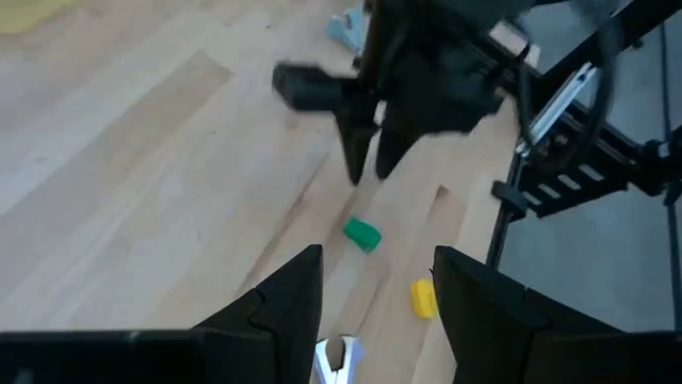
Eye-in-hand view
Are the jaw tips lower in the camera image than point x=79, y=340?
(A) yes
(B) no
B
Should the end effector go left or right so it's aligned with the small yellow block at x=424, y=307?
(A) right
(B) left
A
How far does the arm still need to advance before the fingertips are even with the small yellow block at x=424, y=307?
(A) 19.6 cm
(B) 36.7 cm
A
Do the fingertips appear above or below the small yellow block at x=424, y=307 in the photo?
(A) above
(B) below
A
